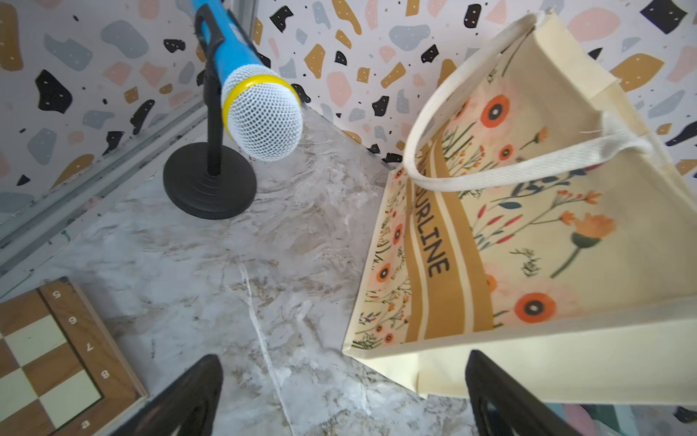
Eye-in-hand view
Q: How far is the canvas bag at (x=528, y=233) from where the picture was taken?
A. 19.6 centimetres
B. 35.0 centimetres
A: A
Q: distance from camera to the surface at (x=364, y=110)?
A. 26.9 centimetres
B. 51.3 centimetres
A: B
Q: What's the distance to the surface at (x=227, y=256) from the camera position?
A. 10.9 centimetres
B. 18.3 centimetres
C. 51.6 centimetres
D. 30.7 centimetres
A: D
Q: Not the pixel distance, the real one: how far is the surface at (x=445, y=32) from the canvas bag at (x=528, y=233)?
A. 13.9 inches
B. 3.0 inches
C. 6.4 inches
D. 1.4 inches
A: A
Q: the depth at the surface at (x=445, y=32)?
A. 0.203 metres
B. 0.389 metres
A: B
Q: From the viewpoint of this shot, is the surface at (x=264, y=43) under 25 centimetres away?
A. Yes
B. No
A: B
